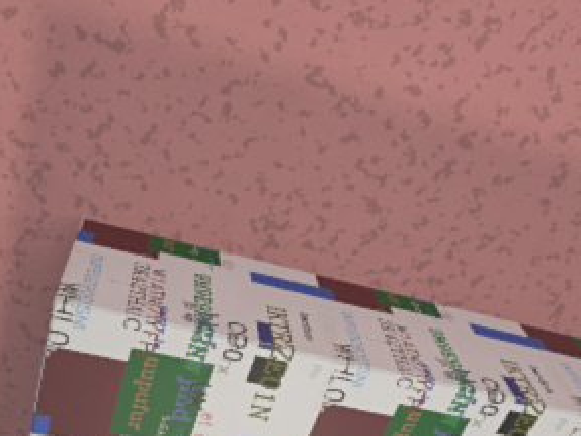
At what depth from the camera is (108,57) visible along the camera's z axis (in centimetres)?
20.6

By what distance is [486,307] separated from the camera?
0.841 ft

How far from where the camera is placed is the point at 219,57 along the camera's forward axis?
8.26 inches

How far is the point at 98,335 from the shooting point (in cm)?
18.1

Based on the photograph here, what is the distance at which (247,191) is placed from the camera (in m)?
0.228

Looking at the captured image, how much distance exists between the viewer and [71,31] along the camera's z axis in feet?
0.662

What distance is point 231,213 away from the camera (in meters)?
0.230
